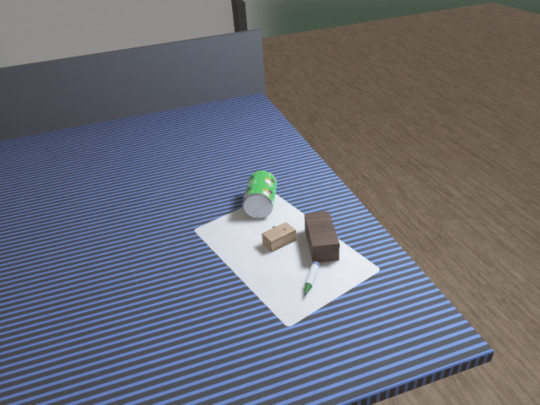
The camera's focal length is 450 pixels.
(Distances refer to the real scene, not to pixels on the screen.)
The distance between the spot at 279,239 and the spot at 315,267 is 0.110 m.
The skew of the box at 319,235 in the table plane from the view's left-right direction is 85°.
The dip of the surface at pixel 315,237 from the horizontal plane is 1°.
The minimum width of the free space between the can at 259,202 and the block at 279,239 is 0.062 m.
